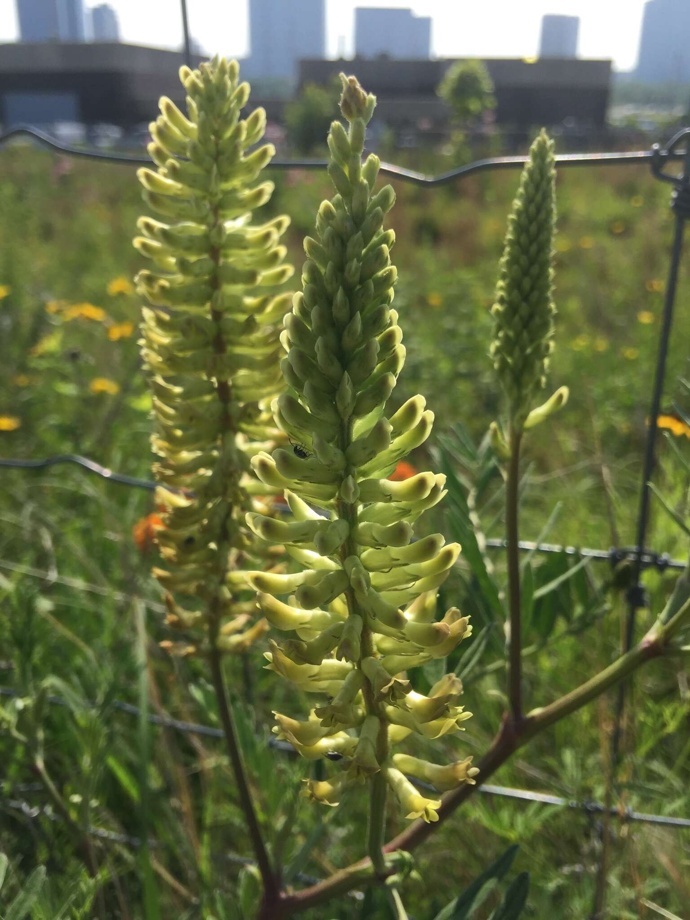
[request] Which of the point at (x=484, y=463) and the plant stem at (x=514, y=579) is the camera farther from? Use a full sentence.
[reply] Measured from the camera, the farther of the point at (x=484, y=463) and the plant stem at (x=514, y=579) is the point at (x=484, y=463).
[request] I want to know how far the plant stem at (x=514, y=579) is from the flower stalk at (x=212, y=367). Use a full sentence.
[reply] Measured point to point, the plant stem at (x=514, y=579) and the flower stalk at (x=212, y=367) are 8.3 cm apart.
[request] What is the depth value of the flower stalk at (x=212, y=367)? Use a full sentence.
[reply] The distance between the lens and the flower stalk at (x=212, y=367) is 26.0 cm.
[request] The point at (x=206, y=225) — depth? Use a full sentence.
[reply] The z-distance from the camera to the point at (x=206, y=225) is 26.0 cm.
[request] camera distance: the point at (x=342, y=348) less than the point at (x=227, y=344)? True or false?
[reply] True
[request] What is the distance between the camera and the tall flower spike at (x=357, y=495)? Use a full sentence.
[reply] The tall flower spike at (x=357, y=495) is at a depth of 20.5 cm.
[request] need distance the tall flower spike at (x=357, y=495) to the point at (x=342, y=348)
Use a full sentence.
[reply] A string stretched from the tall flower spike at (x=357, y=495) to the point at (x=342, y=348) would measure 2.6 cm.
